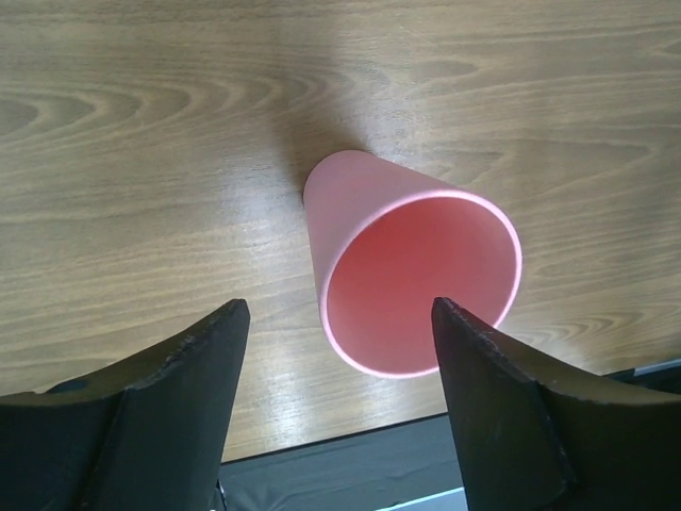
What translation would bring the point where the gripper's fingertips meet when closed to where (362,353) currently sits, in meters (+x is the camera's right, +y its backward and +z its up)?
(0.010, -0.030, -0.023)

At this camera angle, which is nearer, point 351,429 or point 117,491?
point 117,491

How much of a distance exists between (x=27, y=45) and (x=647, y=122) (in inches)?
15.84

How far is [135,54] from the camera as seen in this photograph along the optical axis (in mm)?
216

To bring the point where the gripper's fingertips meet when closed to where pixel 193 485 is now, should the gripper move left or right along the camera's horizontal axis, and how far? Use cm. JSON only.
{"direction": "left", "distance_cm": 3.3}

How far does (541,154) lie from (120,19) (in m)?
0.277

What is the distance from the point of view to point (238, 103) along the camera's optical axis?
0.782 feet

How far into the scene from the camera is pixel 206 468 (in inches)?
4.17

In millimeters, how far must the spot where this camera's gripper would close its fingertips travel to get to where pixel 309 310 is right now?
167

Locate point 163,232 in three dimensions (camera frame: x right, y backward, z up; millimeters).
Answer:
(-114, -260, 16)

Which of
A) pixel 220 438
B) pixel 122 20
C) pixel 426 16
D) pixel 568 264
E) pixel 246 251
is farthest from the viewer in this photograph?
pixel 568 264

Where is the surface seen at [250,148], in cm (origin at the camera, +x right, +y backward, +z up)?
(-5.7, -25.1, 6.7)

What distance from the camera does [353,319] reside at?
0.195m

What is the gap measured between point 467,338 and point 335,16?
0.202m

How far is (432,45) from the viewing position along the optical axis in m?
0.250

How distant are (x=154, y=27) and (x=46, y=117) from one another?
0.075 meters

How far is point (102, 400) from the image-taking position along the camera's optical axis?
0.206ft

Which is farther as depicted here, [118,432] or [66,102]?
[66,102]

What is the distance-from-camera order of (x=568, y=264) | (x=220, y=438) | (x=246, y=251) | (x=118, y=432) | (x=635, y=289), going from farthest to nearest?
(x=635, y=289)
(x=568, y=264)
(x=246, y=251)
(x=220, y=438)
(x=118, y=432)

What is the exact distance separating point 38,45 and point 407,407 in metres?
0.372

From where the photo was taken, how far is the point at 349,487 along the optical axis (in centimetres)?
41.6

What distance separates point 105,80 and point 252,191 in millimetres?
97

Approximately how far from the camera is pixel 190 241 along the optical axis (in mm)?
267

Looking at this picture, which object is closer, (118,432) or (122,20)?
(118,432)

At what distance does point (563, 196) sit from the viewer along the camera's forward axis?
32.4 cm

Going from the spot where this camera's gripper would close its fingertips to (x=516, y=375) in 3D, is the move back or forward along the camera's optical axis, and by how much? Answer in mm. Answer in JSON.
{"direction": "back", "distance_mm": 69}

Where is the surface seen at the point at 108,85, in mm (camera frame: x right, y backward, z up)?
(-126, -219, 92)
